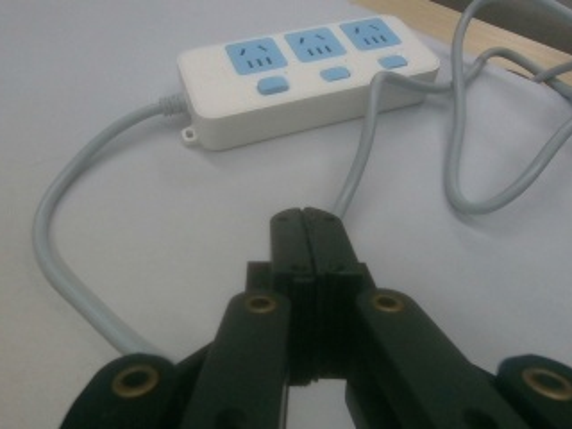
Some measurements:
1. How long is the power strip at column 308, row 75, as best you can tell? Roughly is fine. Tell me briefly.
Around 0.17 m long.
